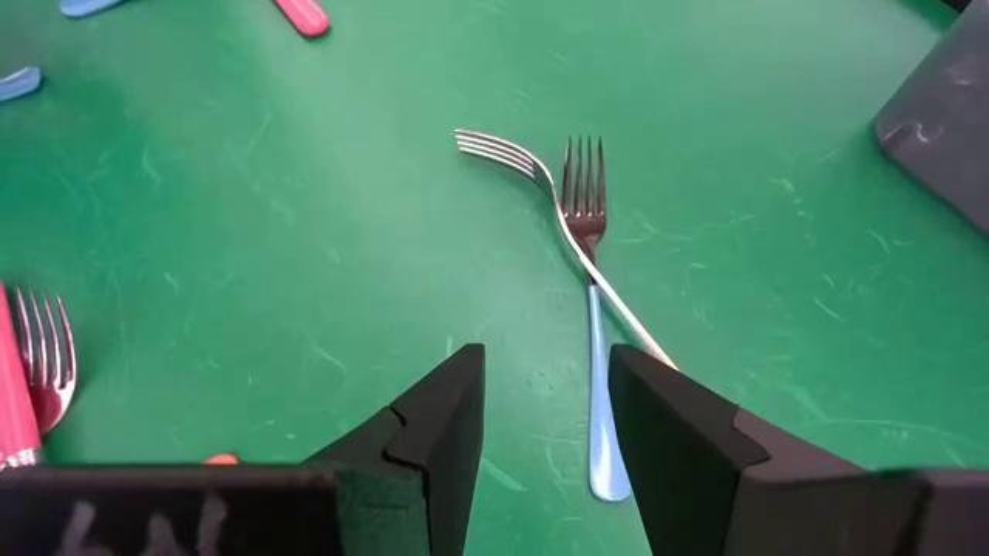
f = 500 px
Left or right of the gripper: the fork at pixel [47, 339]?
Left.
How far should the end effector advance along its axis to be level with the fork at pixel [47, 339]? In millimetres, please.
116mm.
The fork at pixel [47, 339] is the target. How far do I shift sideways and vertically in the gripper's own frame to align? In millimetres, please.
Left by 230mm, down by 54mm.
